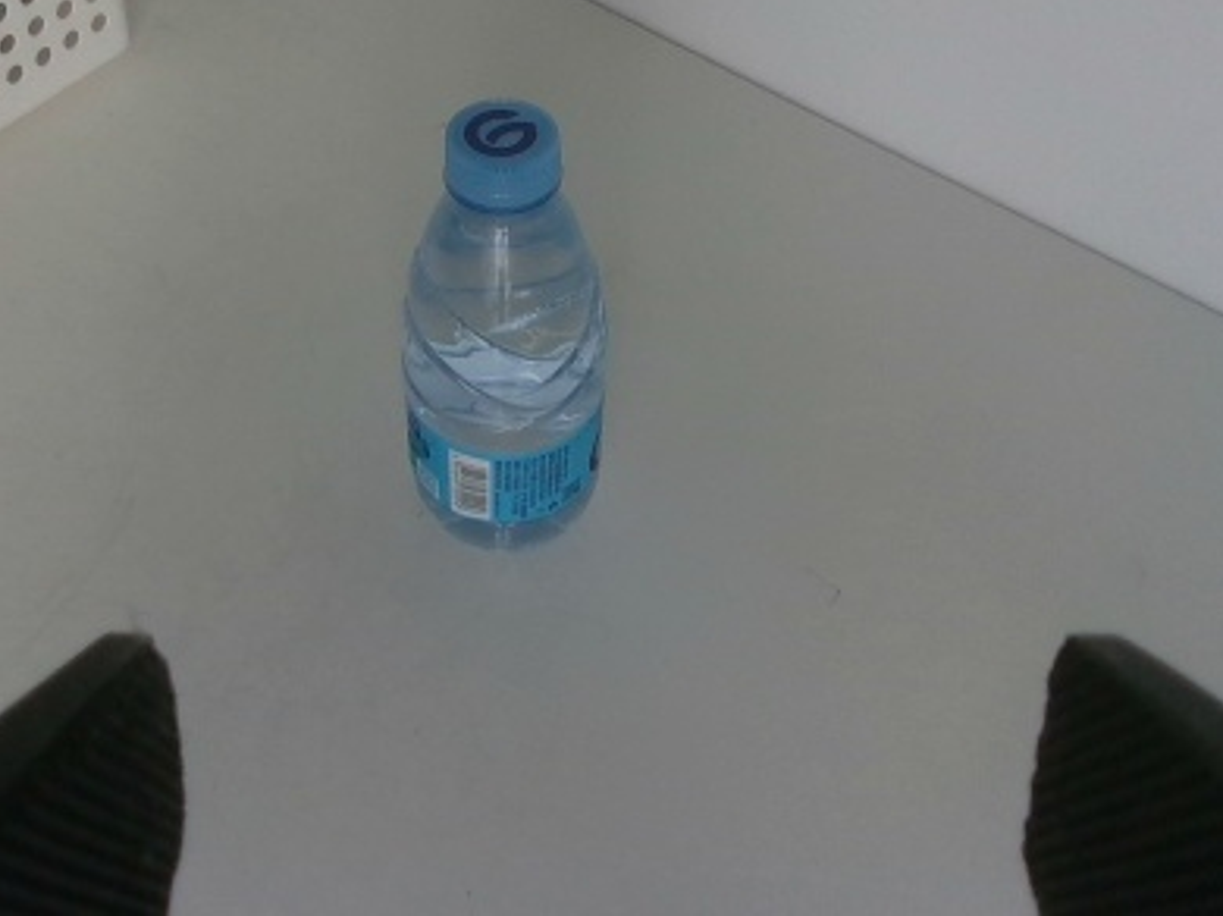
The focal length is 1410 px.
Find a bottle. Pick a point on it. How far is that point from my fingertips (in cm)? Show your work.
Where the fingertips would meet: at (607, 740), depth ≈ 11.9 cm
Bottle: at (509, 324), depth ≈ 40.3 cm
Ahead = object depth - fingertip depth = 40.3 - 11.9 = 28.4 cm
Right of the fingertips ≈ -1.0 cm
Down from the fingertips ≈ -4.1 cm
Total distance = √(ahead² + right² + down²) = √(28.4² + (-1.0)² + (-4.1)²) = 28.7 cm
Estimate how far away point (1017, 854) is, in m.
0.42
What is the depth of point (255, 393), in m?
0.53
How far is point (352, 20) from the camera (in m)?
0.68
